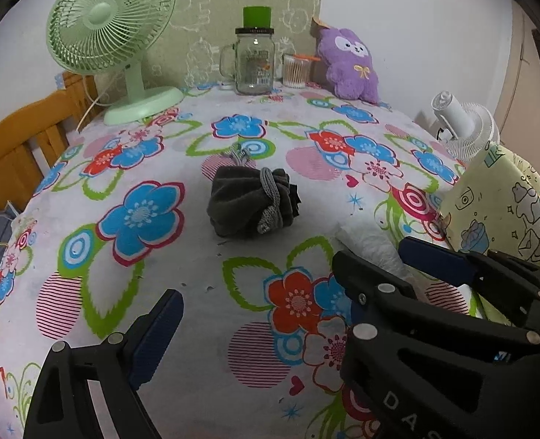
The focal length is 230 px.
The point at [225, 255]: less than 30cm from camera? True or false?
true
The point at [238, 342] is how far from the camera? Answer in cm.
Its depth is about 10.9cm.
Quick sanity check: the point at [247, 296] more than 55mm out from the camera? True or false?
true
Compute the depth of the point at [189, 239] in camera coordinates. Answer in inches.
The point at [189, 239] sits about 6.1in away.
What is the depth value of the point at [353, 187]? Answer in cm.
Depth: 20.5cm.
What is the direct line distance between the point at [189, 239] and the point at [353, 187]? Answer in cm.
Looks like 15.3cm.
